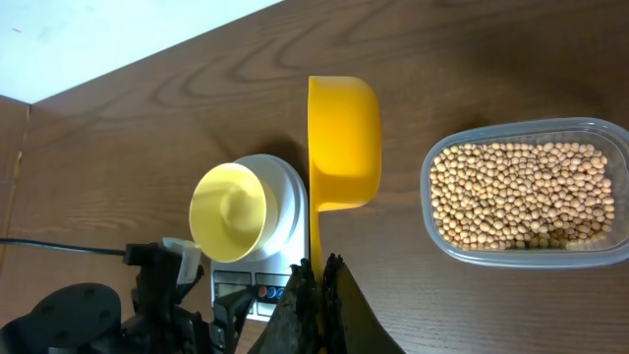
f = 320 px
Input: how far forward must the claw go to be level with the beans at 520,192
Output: around 18.1 centimetres
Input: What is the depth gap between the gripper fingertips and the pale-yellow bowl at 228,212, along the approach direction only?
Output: around 29.8 centimetres
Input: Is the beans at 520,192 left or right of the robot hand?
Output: right
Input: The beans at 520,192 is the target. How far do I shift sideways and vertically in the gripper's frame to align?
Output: right 18.6 centimetres, then down 6.0 centimetres
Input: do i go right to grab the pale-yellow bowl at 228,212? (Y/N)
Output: N
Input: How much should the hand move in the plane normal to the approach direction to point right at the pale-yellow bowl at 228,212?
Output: left 11.4 centimetres, then down 15.4 centimetres
